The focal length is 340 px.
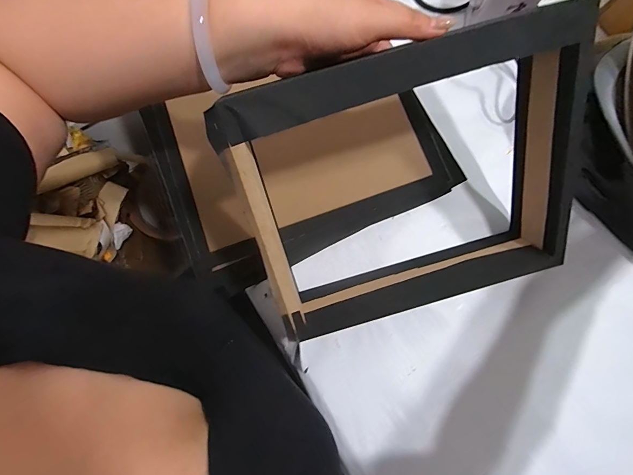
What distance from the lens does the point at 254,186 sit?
11.23 inches

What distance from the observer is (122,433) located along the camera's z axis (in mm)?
185

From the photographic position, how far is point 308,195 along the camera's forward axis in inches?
17.47

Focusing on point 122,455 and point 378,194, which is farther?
point 378,194

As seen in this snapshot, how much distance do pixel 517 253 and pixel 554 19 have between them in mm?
231

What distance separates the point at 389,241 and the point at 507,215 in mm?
153

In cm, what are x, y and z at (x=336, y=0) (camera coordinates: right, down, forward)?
(1.5, -17.3, 25.3)

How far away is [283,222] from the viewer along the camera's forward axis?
16.98 inches

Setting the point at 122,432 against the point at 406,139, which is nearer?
the point at 122,432

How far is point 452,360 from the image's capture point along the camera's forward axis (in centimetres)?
41.1

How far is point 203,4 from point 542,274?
457mm

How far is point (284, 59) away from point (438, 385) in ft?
1.270

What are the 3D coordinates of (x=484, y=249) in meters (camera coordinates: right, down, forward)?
(0.202, 0.015, 0.413)

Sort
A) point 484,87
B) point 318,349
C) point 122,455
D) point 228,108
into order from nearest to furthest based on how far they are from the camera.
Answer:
point 122,455 < point 228,108 < point 318,349 < point 484,87

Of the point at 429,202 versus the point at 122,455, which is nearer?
the point at 122,455

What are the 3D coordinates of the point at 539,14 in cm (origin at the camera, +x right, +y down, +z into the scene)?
(17.1, -17.1, 26.8)

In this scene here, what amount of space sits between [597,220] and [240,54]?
0.468 meters

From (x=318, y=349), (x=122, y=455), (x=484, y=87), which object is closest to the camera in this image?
(x=122, y=455)

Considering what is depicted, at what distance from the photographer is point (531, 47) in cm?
27.0

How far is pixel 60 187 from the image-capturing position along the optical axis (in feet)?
2.552

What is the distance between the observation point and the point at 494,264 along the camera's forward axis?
15.47 inches

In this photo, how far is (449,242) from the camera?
440mm

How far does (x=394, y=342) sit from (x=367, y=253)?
0.381 ft
